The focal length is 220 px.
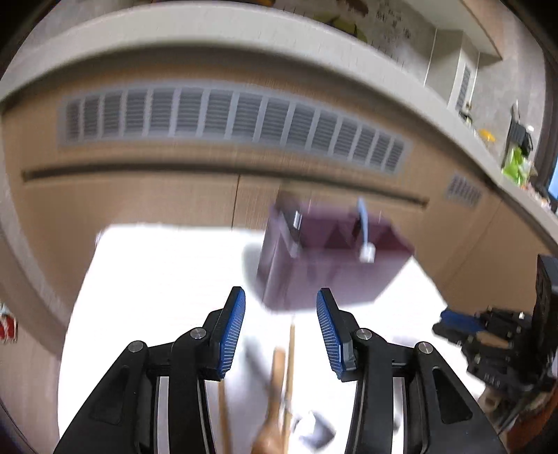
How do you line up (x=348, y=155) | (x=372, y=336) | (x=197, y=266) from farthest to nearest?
1. (x=348, y=155)
2. (x=197, y=266)
3. (x=372, y=336)

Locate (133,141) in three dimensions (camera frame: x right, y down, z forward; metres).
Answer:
(-0.193, -0.124, 0.214)

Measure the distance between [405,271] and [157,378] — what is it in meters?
0.433

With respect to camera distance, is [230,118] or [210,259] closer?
[230,118]

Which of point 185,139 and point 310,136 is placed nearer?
point 185,139

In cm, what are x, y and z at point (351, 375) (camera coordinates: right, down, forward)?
(2.7, 5.3, 6.5)

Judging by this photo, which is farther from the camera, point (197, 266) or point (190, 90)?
point (197, 266)

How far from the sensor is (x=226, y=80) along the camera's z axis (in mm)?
203

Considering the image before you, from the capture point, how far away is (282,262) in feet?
0.638

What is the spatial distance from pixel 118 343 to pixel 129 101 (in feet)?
0.932

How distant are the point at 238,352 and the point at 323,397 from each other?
102 mm

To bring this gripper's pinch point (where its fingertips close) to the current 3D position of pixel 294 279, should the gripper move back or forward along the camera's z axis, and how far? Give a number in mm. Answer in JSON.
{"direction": "forward", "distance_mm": 73}

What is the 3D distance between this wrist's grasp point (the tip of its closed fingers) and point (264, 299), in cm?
11.9

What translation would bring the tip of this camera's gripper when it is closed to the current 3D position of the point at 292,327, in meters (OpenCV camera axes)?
(0.015, 0.073, 0.109)

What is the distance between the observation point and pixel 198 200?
11.84 inches

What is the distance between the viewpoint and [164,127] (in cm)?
21.9

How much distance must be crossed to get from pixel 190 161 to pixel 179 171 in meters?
0.027

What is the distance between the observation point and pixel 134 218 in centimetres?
28.5

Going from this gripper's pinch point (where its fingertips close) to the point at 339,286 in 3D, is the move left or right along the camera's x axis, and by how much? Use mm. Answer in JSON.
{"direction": "right", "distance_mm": 67}

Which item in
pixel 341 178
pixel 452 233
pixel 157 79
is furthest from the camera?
pixel 452 233

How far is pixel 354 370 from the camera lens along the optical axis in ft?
0.211

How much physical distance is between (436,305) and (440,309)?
13 millimetres

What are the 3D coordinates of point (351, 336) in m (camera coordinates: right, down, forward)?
(0.029, 0.040, 0.076)

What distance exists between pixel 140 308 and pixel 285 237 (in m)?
0.186

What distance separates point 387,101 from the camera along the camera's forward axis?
10.11 inches

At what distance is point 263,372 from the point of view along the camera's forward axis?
0.187 meters

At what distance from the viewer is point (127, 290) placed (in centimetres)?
21.1
